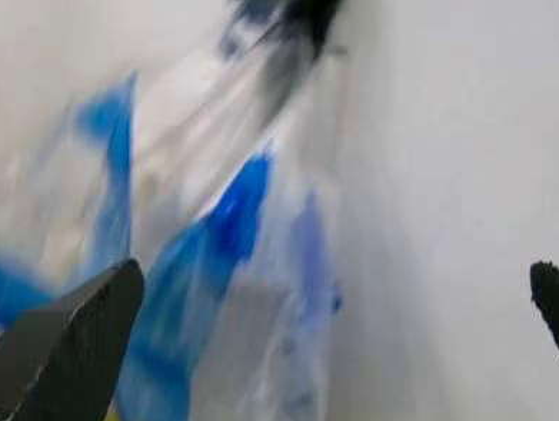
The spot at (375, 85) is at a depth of 13 inches.
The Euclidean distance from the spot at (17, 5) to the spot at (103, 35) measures 6 inches.
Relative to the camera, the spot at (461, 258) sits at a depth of 12 inches.
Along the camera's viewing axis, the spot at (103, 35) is 18 inches out.
